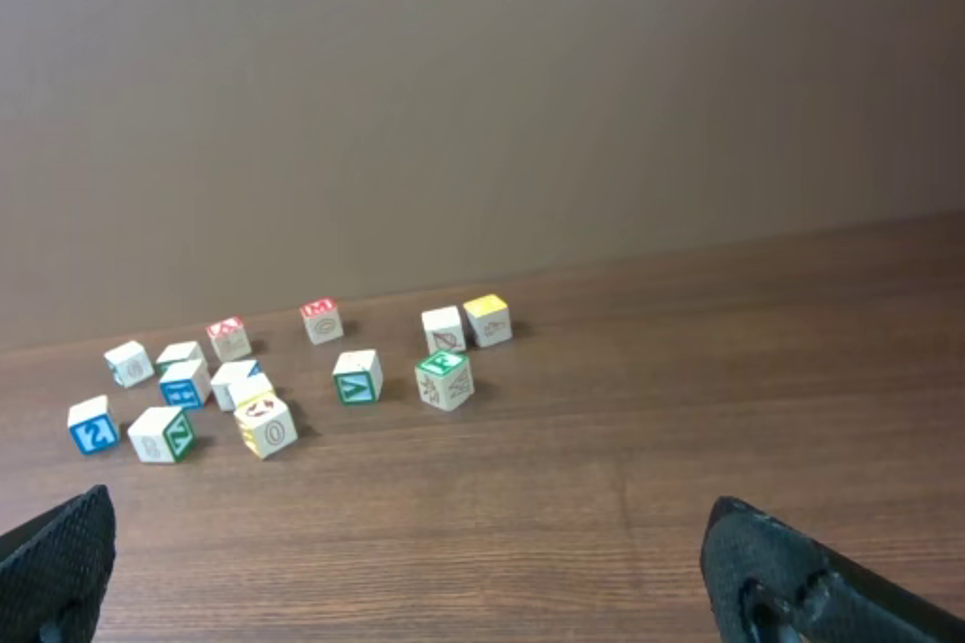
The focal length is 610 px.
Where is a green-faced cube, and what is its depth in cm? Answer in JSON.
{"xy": [441, 372], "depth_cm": 43.3}
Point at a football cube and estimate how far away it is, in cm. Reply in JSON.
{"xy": [89, 425], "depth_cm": 47.5}
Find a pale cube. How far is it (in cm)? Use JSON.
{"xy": [161, 432], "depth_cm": 43.5}
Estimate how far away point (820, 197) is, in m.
0.564
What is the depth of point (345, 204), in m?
0.607
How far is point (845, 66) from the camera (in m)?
0.513
